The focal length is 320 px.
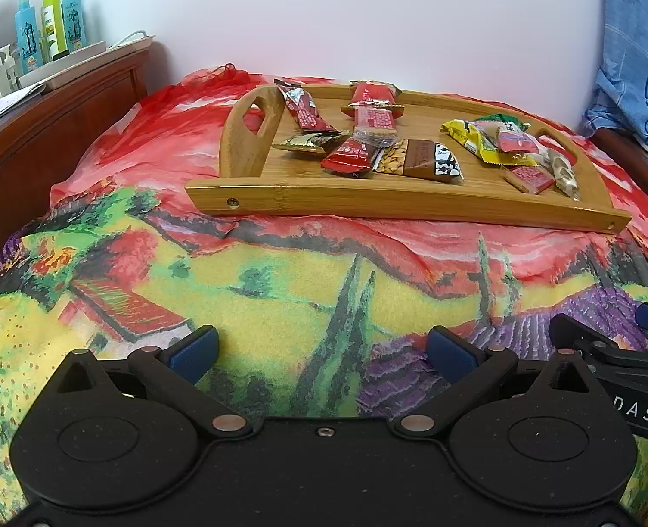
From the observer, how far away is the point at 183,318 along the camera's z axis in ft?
0.525

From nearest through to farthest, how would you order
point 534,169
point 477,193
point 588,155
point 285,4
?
point 477,193, point 534,169, point 588,155, point 285,4

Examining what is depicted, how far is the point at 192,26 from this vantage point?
0.465 m

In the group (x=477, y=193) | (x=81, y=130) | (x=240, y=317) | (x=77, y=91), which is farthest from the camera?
(x=81, y=130)

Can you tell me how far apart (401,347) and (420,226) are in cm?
9.1

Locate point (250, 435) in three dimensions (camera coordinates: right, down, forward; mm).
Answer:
(-15, 35, 58)

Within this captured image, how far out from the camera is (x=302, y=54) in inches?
20.36

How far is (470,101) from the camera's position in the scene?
0.369 meters

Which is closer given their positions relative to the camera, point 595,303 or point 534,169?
point 595,303

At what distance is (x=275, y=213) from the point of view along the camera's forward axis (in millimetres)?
207

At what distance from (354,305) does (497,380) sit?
9.8 cm

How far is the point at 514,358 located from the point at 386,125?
0.227 meters

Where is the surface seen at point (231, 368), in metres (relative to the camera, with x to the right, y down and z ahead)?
(-0.044, 0.050, 0.143)

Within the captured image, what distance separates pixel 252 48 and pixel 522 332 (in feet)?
2.054

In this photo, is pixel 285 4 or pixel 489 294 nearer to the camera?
pixel 489 294

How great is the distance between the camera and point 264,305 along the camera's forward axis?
16.6 cm

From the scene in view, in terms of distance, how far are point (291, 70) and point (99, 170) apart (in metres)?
0.415

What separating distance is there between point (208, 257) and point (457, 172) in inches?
7.42

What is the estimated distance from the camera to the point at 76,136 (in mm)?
326

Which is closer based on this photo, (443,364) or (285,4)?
(443,364)

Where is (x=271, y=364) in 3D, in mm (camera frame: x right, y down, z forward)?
(-25, 48, 145)

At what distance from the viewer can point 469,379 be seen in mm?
76

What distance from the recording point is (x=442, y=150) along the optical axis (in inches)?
9.08
